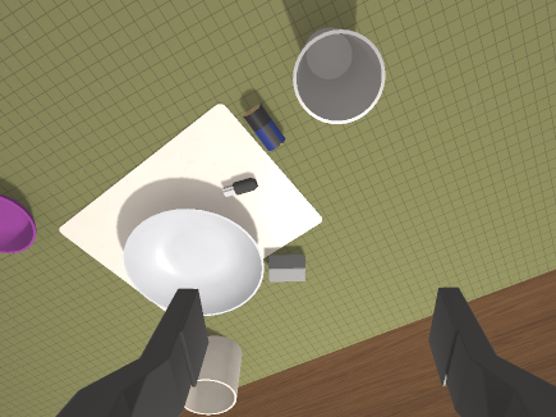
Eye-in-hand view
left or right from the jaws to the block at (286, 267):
Left.
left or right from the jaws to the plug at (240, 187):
Left.
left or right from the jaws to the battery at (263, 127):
Left.
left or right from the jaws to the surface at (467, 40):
Right.
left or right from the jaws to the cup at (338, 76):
Right.
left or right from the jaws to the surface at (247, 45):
Left.
